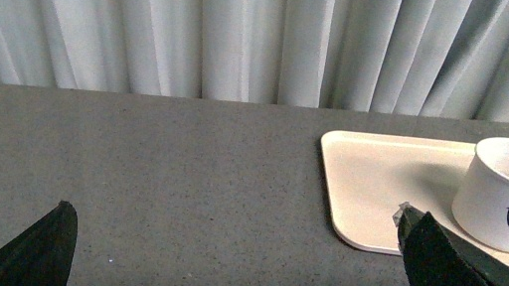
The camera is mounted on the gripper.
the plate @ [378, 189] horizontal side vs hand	right
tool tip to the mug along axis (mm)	225
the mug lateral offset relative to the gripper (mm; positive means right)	281
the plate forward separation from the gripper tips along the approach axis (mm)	315
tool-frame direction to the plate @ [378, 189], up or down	down
